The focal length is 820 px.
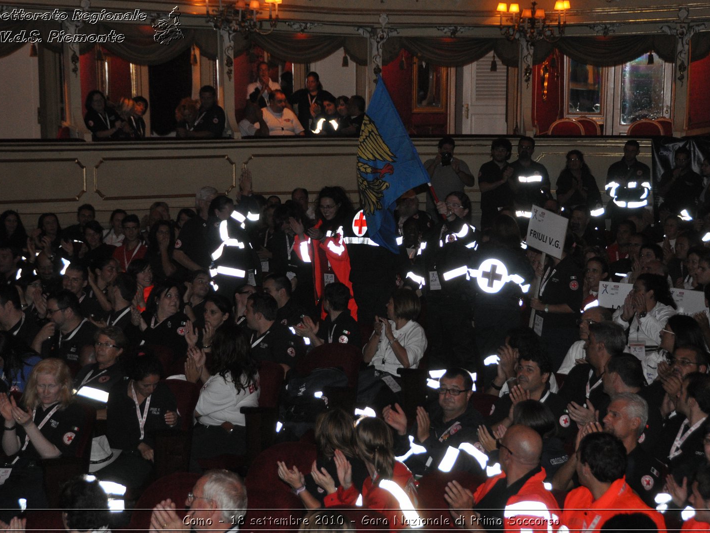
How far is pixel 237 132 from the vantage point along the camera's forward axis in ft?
44.0

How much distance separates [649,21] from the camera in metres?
14.1

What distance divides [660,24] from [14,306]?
11.8 metres

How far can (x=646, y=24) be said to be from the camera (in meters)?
14.2

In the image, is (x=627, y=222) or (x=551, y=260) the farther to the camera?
(x=627, y=222)

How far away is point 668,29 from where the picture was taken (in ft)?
46.2

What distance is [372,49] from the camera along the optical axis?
1444cm

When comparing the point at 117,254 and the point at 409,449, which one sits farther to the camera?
the point at 117,254

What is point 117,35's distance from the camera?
12537 millimetres

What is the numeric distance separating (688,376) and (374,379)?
2374mm

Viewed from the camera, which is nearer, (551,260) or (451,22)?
(551,260)

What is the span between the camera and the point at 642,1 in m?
14.1

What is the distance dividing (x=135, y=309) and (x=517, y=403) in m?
3.78

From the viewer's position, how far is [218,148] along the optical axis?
43.3 ft

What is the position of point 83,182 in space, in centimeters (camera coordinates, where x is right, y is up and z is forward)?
(-402, 124, 1225)

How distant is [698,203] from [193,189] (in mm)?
7608

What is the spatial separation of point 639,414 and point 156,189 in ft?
32.3

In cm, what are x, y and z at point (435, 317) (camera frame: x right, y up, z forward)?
(75, -47, 762)

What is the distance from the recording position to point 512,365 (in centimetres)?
538

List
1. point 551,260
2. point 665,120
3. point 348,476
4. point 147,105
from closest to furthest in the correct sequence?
point 348,476, point 551,260, point 147,105, point 665,120

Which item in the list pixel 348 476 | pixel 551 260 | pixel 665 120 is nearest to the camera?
pixel 348 476

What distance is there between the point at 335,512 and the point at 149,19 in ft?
36.7

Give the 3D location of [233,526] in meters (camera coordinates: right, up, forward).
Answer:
(-0.54, -1.17, 3.71)
